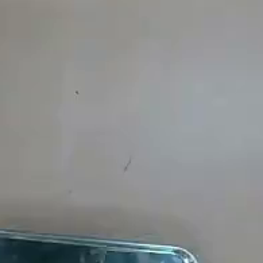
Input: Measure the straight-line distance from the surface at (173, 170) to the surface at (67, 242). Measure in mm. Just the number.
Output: 142
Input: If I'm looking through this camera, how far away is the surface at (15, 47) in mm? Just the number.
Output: 597
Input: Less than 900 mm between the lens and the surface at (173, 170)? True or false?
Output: True.
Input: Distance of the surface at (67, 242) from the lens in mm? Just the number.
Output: 577
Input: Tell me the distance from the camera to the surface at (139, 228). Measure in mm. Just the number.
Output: 584
